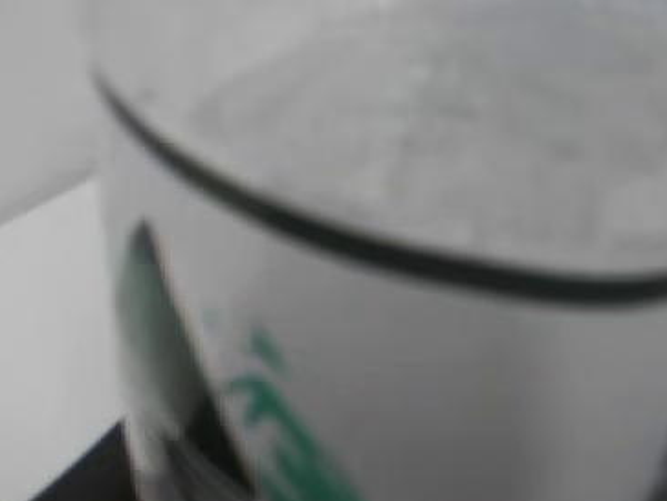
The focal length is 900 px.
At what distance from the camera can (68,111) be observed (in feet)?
1.12

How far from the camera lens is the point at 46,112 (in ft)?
1.10

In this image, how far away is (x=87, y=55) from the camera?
33.0 cm

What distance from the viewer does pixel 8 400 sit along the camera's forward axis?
271 millimetres

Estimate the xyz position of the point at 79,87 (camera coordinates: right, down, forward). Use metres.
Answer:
(-0.094, -0.061, 0.338)

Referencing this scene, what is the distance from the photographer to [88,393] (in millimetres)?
266

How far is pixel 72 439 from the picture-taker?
0.26 m

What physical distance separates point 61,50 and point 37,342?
10.8 cm

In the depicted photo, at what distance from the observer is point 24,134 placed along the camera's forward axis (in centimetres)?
33.5

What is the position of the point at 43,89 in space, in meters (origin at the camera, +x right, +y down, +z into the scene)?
(-0.105, -0.059, 0.331)

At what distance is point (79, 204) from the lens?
13.34 inches

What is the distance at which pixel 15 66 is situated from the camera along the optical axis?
12.65 inches

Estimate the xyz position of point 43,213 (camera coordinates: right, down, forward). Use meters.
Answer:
(-0.107, -0.014, 0.339)
